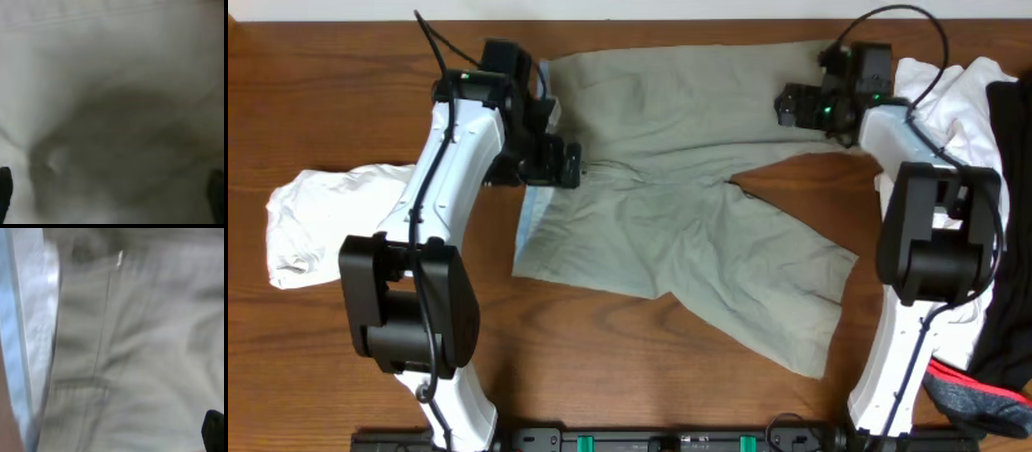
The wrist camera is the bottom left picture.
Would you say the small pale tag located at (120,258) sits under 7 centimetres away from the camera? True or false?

False

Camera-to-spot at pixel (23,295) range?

Around 16.6 centimetres

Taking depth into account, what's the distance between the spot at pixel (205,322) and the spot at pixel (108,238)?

Around 11.9 centimetres

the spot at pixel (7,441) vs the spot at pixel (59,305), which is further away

The spot at pixel (7,441)

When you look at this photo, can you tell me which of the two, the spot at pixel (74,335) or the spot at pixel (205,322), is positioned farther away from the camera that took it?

The spot at pixel (205,322)

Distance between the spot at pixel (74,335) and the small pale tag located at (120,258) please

Around 7.3 centimetres

